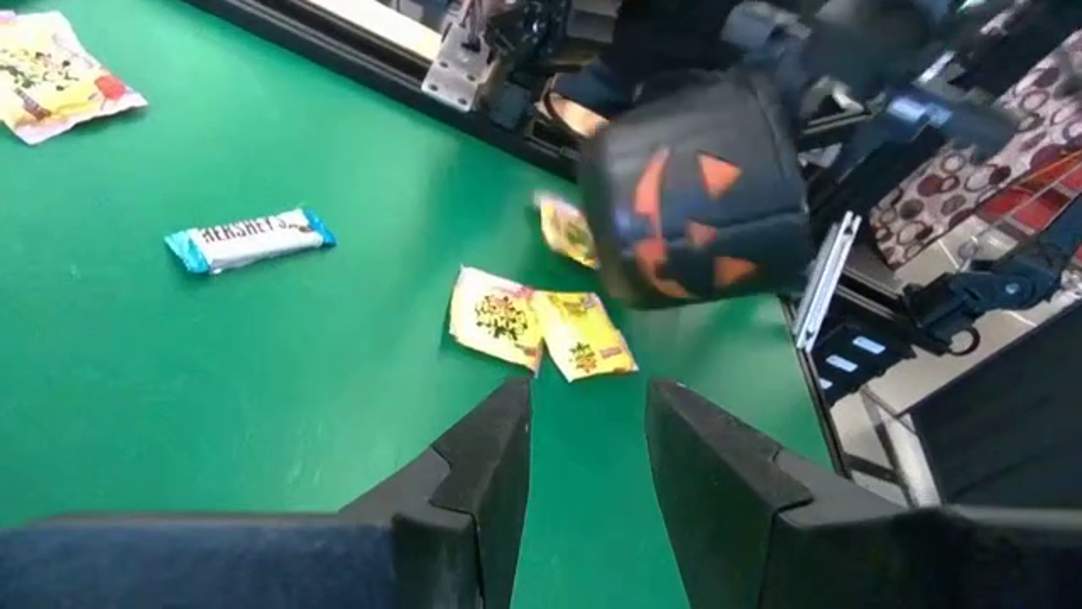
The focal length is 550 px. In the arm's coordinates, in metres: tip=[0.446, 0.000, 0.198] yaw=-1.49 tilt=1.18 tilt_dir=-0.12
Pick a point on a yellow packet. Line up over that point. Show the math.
Yellow packet: at (584, 339)
Going straight down, the gripper lands: below the picture
Offset right in the picture ≈ 0.110 m
Offset up in the picture ≈ 0.215 m
Picture right, in the arm's axes = (cos(yaw), sin(yaw)) = (cos(-1.49), sin(-1.49)) = (0.081, -0.997)
Picture up, in the arm's axes = (-sin(yaw), cos(yaw)) = (0.997, 0.081)
Move = offset right * picture right + offset up * picture up = 0.110 * (0.081, -0.997) + 0.215 * (0.997, 0.081) = (0.223, -0.092) m
New position = tip + move = (0.446, 0.000) + (0.223, -0.092) = (0.669, -0.092) m
Length of the move = sqrt(0.223^2 + (-0.092)^2) = 0.241 m
Lined up before the move (within 0.02 m)? 0.241 >= 0.02, so no
